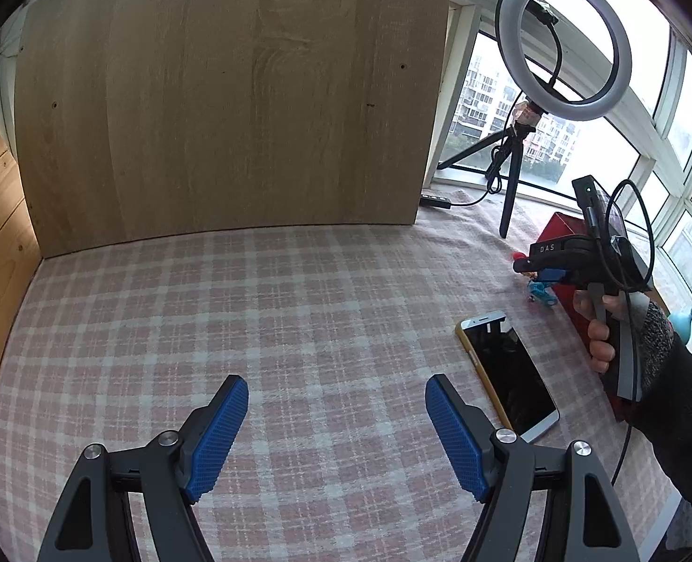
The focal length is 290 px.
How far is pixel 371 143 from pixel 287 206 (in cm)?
12.4

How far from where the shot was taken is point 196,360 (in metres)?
0.210

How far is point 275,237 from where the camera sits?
327 millimetres

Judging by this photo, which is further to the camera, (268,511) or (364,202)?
(364,202)

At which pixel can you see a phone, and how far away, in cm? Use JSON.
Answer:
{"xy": [506, 371], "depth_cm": 23.7}

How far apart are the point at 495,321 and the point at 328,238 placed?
0.697 ft

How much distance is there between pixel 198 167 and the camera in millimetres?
269

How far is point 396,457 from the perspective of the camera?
18.3cm

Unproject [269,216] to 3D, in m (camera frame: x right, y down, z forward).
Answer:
(-0.090, -0.077, 0.329)

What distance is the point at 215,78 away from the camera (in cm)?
21.7

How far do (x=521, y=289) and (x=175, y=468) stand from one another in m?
0.401

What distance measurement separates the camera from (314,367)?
22.6cm

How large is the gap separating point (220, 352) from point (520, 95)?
492mm

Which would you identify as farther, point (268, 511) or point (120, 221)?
point (120, 221)

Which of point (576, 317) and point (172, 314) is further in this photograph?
point (576, 317)

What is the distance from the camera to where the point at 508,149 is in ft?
1.255

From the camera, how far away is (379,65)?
250mm

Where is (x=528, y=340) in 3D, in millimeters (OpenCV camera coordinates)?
(212, 65, 280)
